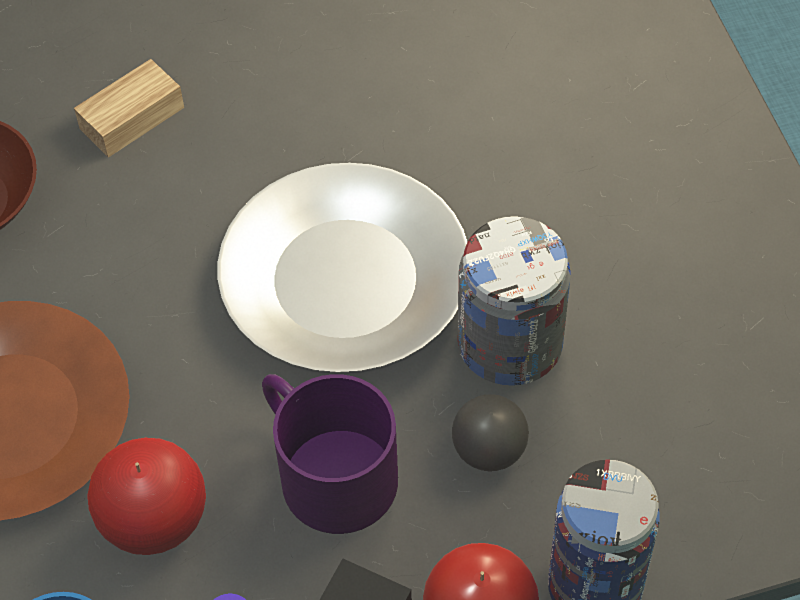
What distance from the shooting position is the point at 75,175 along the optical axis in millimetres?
1462

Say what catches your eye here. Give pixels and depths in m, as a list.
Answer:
- jar (512, 300): 1.244 m
- block (129, 107): 1.465 m

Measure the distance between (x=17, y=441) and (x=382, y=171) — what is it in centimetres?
36.4

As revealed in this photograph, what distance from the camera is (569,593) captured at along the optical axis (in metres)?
1.197

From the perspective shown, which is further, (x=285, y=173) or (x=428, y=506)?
(x=285, y=173)

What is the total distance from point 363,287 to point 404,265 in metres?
0.039

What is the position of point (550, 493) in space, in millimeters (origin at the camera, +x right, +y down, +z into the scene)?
(111, 143, 1291)

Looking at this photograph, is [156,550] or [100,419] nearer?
[156,550]

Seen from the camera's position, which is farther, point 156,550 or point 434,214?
point 434,214

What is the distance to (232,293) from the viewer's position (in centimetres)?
136.9

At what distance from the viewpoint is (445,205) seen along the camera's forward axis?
1407 mm

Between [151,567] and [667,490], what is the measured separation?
1.254 feet

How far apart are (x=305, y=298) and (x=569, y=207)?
23.2cm

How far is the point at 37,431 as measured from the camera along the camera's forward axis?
1.324 meters

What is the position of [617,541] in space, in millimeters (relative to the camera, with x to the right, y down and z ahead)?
(139, 155, 1119)

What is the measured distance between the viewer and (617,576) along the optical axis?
115.4 cm

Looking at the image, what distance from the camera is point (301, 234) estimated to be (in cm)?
141.9

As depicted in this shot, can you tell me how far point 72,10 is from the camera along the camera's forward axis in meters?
1.564
